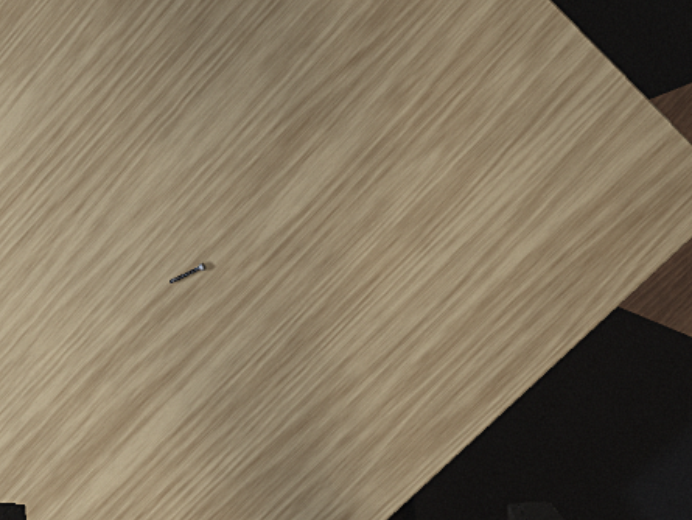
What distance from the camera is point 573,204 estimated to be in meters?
0.333

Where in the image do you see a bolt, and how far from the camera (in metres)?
(199, 268), 0.348 metres

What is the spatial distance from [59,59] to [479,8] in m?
0.282

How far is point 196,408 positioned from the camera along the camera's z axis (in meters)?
0.365

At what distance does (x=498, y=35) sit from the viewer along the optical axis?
0.325m

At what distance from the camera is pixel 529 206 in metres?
0.335

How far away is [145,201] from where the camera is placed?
0.352 metres

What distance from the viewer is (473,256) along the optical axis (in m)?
0.341

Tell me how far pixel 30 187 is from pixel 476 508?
2.523 ft

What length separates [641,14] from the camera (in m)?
0.604

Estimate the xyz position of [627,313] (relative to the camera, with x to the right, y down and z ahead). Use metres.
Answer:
(0.502, 0.094, 0.897)

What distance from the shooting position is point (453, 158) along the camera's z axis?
1.099ft

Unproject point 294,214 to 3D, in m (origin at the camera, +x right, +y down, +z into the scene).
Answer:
(-0.034, -0.032, 0.346)
